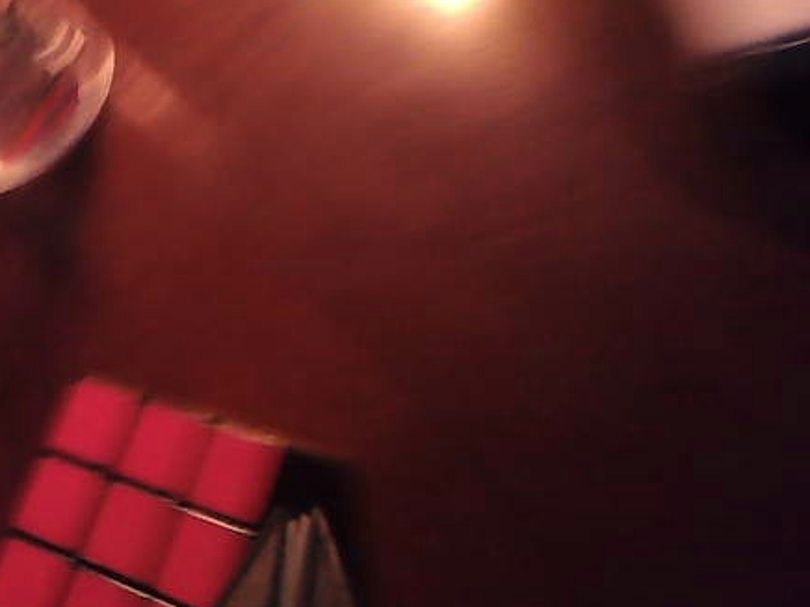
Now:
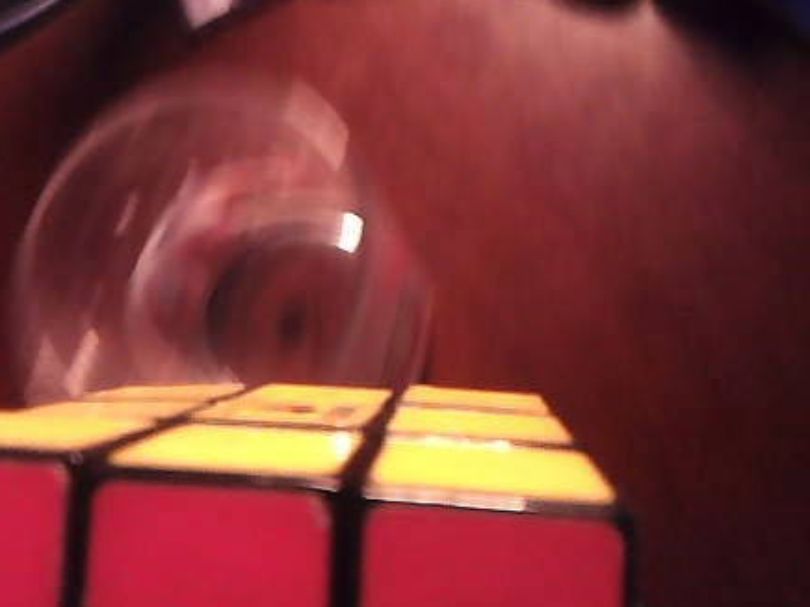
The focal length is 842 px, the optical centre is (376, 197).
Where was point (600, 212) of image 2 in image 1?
out of view
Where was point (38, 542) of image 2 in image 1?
on the gripper
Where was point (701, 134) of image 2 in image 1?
out of view
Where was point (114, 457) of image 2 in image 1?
on the gripper
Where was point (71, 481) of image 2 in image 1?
on the gripper
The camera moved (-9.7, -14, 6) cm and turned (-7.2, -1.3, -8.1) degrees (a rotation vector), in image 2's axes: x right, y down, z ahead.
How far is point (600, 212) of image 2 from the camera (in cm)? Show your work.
Match in image 1: out of view, so can't triangulate
Depth ≈ 24.9 cm
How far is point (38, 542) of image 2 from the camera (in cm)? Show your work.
Match in image 1: it moves with the camera, so can't triangulate
Depth ≈ 6.2 cm
